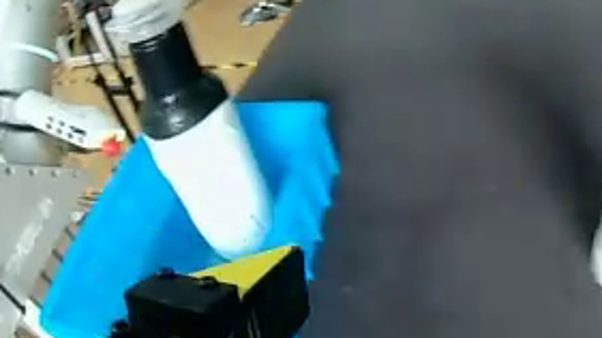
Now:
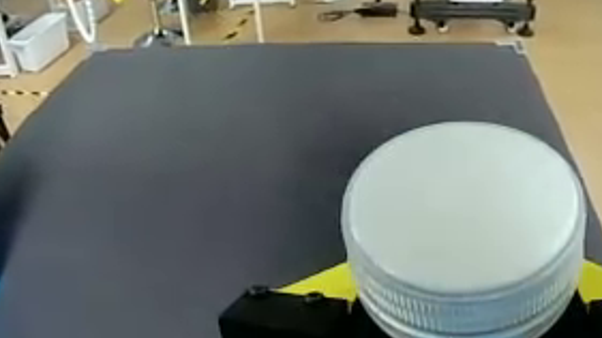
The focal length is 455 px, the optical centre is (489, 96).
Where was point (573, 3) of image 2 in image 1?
out of view
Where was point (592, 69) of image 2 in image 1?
out of view
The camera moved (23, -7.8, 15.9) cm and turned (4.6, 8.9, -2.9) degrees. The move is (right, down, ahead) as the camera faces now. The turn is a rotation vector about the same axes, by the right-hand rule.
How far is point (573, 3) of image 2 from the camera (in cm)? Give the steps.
Match in image 1: out of view, so can't triangulate
Depth ≈ 302.8 cm
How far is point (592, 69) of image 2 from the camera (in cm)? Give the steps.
Match in image 1: out of view, so can't triangulate
Depth ≈ 225.7 cm
